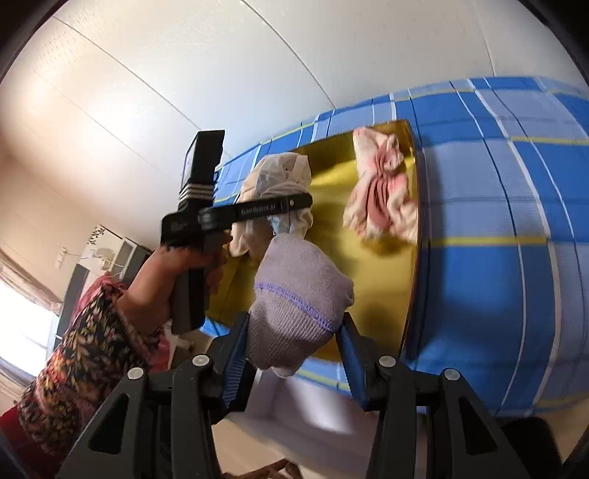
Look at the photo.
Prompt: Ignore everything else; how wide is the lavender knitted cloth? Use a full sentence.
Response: The lavender knitted cloth is roughly 46 millimetres across.

